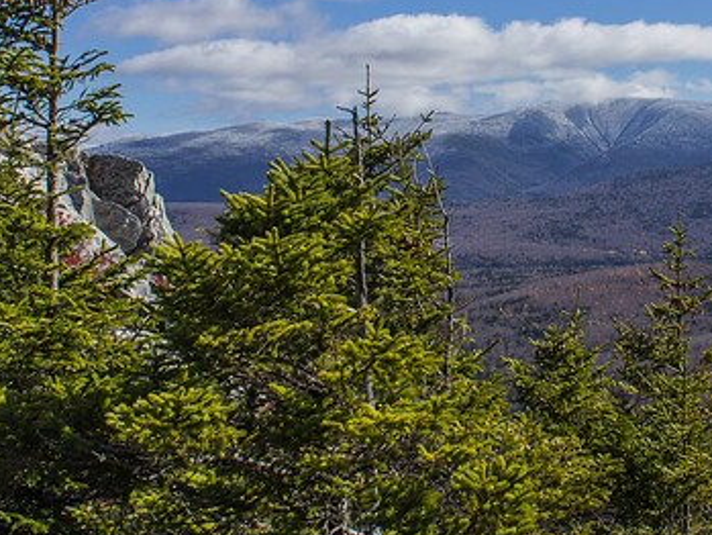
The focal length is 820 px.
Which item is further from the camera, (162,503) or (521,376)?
(521,376)

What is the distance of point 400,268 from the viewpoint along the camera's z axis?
45.9 ft

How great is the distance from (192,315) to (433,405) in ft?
8.69

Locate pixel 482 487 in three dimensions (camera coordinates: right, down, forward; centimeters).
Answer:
(123, 211, 790)

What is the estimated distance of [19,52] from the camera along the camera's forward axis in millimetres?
12109

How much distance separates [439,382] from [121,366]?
703 cm

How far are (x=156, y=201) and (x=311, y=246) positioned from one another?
85.4 ft

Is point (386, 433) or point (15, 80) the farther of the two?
point (15, 80)

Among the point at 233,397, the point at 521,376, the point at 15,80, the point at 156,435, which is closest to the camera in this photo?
the point at 156,435

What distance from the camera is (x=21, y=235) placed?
40.0ft

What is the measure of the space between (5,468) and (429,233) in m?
9.16

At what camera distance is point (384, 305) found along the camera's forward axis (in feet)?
48.9

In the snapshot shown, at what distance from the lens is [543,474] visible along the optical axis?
12748 mm

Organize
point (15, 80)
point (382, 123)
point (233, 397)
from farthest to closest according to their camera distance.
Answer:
point (382, 123)
point (15, 80)
point (233, 397)

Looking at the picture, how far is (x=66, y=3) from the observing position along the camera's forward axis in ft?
42.4

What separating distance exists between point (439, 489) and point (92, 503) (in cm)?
437

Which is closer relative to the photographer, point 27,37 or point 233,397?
point 233,397

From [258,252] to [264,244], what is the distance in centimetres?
16

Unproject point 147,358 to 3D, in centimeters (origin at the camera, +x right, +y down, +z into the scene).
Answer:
(-233, 102, 941)

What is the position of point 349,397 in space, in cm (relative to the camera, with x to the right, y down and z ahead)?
(-5, 130, 831)

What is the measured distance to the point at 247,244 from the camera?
27.8 feet

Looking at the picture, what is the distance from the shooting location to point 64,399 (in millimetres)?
8934

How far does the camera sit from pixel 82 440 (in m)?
8.54
